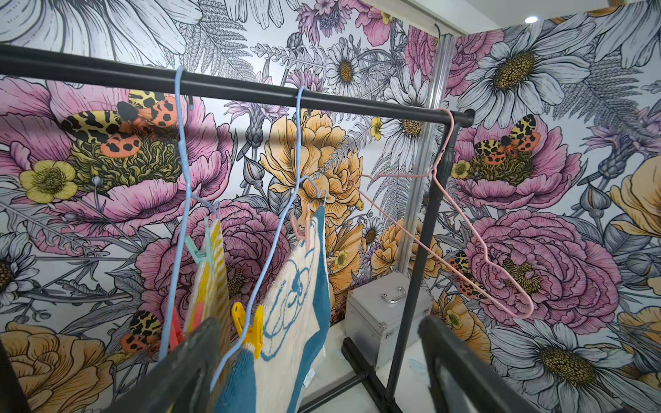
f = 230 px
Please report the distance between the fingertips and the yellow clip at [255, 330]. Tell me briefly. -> 5.6 in in a straight line.
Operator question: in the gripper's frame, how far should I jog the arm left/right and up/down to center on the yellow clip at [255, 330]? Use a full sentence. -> Move the gripper 2.4 in to the left and 4.1 in down.
